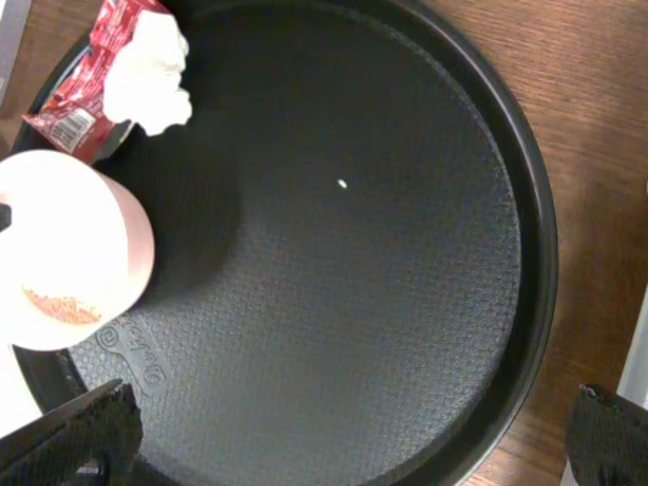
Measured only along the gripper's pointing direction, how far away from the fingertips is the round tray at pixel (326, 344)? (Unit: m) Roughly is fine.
Around 0.17 m to go.
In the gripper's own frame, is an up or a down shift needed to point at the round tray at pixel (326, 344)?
It's down in the gripper's frame.
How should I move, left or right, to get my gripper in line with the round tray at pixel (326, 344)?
The round tray at pixel (326, 344)? left.
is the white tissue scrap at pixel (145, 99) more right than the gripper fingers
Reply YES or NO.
NO
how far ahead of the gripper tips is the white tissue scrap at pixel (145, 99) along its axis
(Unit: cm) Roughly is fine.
22 cm.
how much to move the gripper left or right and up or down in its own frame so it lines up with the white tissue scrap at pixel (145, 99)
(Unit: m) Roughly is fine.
Move 0.13 m left and 0.03 m up.
